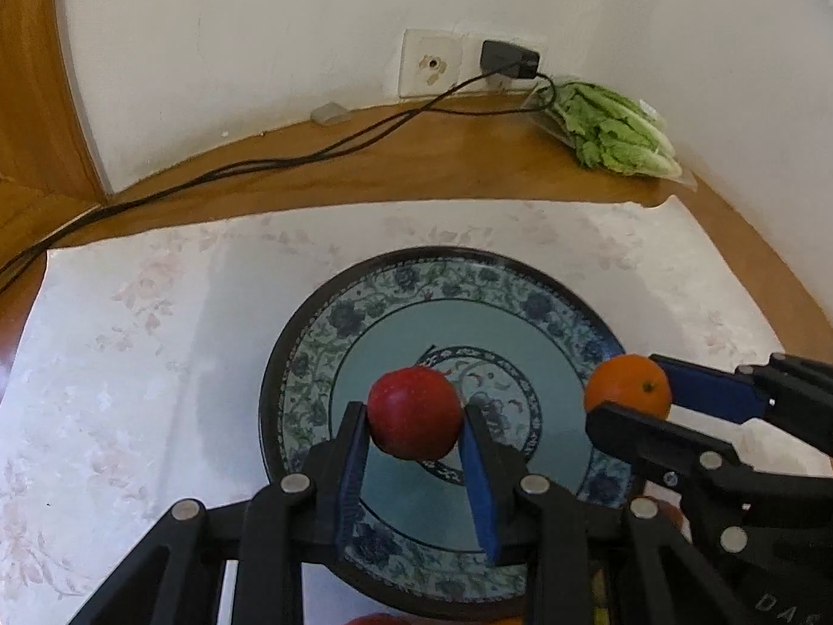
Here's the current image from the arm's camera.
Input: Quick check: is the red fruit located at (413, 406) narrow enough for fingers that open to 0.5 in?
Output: no
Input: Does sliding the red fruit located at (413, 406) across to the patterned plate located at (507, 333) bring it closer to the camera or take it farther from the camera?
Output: farther
